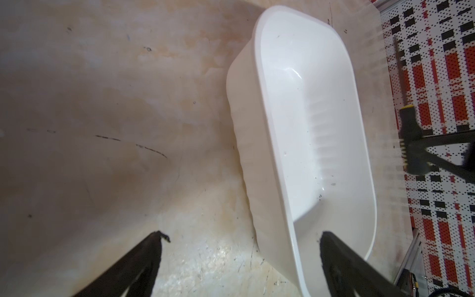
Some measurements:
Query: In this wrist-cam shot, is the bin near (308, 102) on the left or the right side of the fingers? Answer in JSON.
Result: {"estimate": "right"}
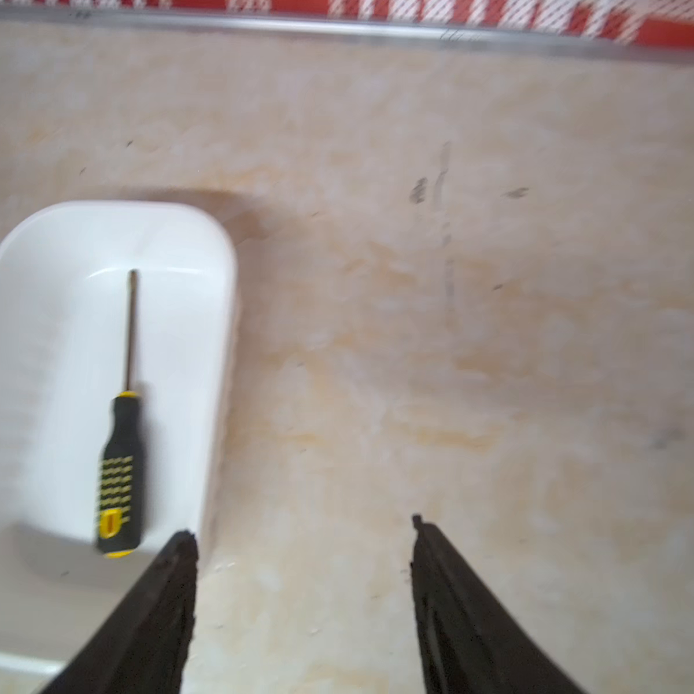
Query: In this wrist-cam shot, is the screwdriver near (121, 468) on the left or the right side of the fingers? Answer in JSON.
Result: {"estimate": "left"}
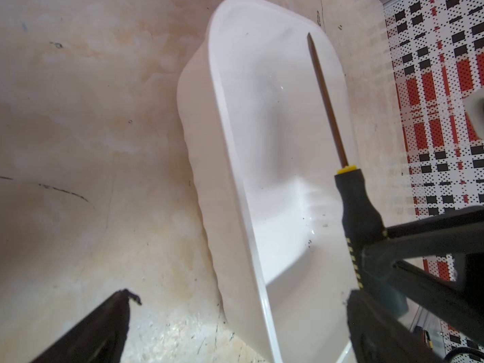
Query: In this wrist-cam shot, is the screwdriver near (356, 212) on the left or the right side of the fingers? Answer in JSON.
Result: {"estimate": "right"}
